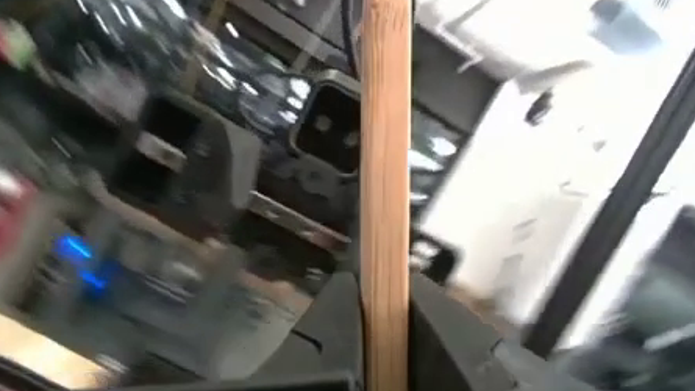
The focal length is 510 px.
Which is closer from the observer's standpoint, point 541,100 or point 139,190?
point 139,190

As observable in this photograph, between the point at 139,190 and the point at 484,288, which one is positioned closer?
the point at 139,190

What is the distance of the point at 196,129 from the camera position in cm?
25.7

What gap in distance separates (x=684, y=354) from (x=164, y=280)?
4135mm

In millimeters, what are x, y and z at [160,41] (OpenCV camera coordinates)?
(-1525, -1249, 4129)

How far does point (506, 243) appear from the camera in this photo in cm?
449.3

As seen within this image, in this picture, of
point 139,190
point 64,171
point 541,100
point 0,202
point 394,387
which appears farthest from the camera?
point 541,100

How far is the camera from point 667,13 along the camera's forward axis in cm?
251.6

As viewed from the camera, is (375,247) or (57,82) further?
(57,82)

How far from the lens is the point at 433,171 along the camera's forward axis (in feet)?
15.373

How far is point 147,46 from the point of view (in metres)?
4.117

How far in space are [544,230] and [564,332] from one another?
409.4cm

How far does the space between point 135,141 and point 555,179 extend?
453.8 cm

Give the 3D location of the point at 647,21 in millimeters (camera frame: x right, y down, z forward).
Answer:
(1498, -870, 2525)

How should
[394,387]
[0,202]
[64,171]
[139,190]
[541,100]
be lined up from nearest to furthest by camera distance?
[394,387] < [139,190] < [0,202] < [64,171] < [541,100]

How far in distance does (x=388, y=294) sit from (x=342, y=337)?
0.044ft

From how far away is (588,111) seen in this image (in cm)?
397.5

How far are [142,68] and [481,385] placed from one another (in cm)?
450.3

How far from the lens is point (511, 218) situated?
4485mm

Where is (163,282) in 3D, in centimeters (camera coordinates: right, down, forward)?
(-106.8, 50.3, 290.7)

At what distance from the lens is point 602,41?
2856 mm

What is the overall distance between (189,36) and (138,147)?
166.84 inches

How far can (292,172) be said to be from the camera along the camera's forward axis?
271 millimetres
